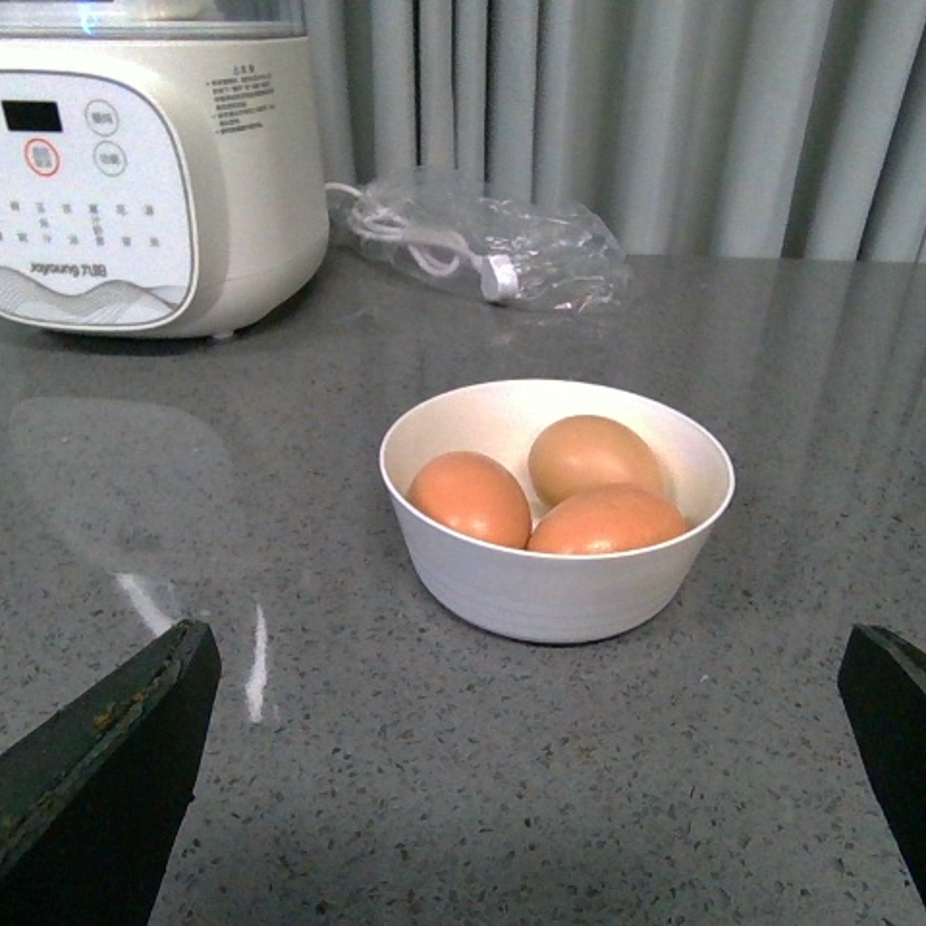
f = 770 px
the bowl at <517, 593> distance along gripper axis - 10.4cm
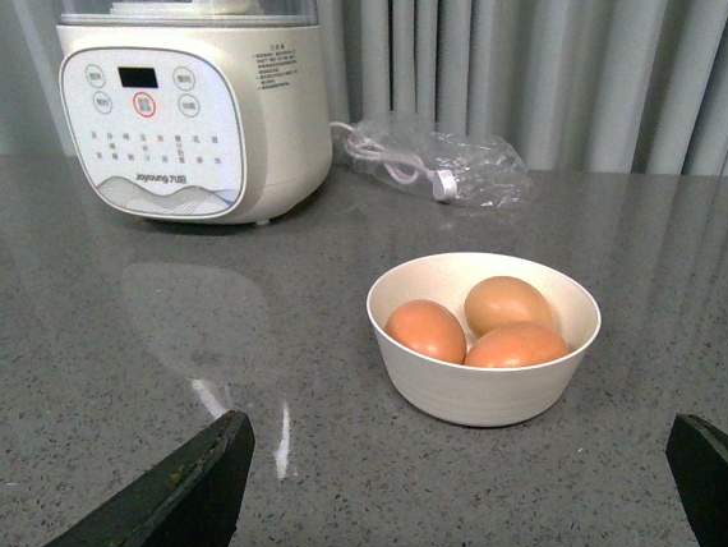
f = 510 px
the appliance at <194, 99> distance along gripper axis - 34.1cm
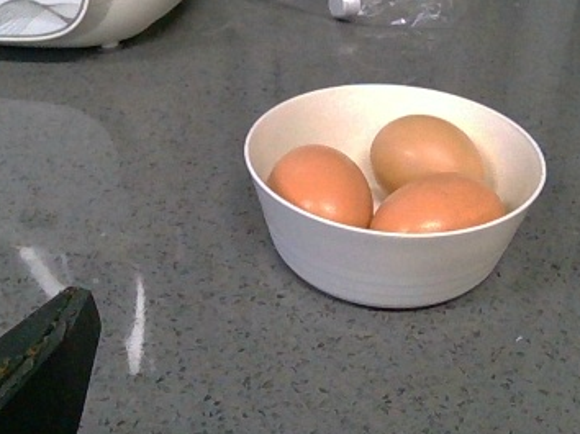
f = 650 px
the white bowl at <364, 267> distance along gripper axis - 10.4cm
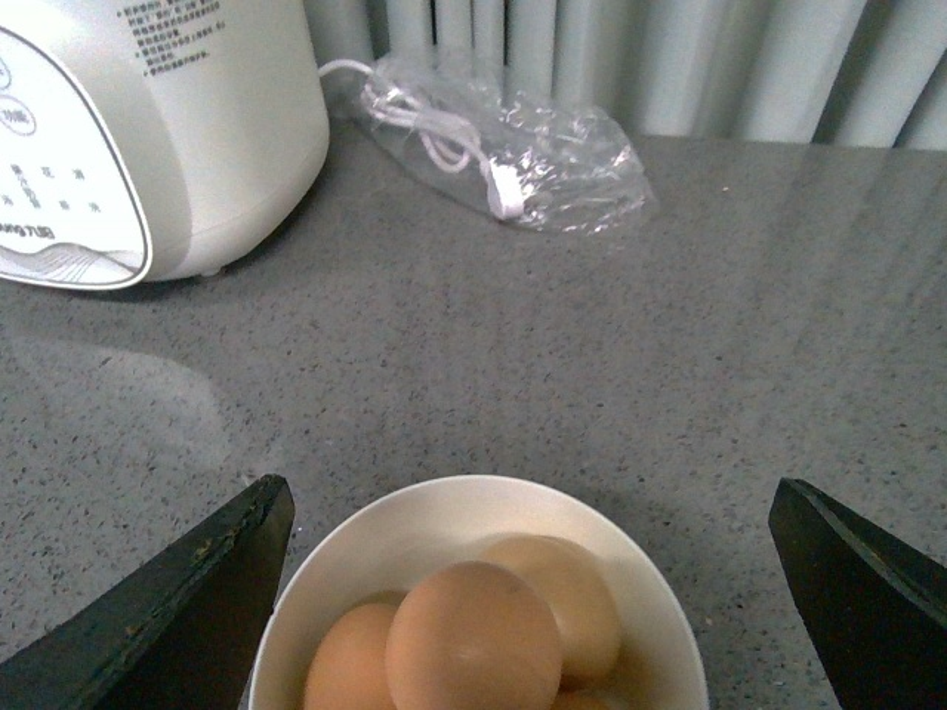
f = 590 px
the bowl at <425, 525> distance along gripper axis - 6.7cm
